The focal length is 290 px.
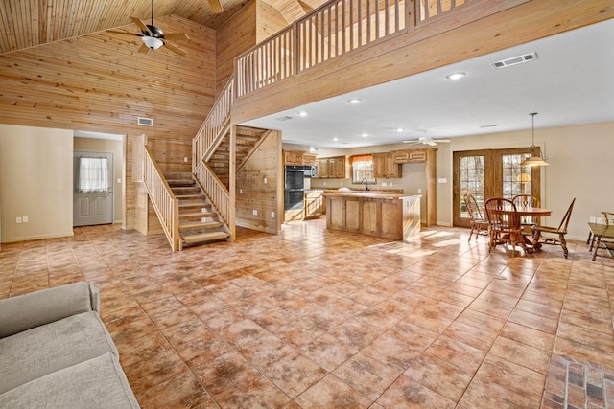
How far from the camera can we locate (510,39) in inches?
100

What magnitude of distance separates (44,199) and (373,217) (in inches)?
285

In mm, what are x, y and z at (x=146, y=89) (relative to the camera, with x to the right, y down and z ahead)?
(-3802, -2724, 6867)

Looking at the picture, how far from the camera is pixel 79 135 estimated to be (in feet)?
26.0

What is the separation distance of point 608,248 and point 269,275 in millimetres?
5628

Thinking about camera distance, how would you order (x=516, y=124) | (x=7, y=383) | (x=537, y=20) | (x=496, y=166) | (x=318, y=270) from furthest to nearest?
1. (x=496, y=166)
2. (x=516, y=124)
3. (x=318, y=270)
4. (x=537, y=20)
5. (x=7, y=383)

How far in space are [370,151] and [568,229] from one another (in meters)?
5.34

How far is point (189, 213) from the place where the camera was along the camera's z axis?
6391 millimetres

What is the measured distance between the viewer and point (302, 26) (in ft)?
14.5

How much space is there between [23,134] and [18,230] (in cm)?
199

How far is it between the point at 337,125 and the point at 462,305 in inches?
173

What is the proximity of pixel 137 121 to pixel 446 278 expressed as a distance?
287 inches

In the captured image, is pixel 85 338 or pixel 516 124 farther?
pixel 516 124

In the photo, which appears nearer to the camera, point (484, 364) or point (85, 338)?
point (85, 338)

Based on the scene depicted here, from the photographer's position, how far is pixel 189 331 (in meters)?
2.46

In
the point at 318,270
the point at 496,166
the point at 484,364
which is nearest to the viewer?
the point at 484,364

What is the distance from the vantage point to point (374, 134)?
7.31 metres

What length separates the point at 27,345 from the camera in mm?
1440

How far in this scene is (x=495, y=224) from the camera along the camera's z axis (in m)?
5.27

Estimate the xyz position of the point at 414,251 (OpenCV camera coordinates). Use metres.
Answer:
(1.92, 0.84, 5.16)

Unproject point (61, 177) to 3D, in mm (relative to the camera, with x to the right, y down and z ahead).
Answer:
(-5450, -597, 6453)

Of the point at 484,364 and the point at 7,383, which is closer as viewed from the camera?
the point at 7,383

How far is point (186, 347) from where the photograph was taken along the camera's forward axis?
2.24 meters
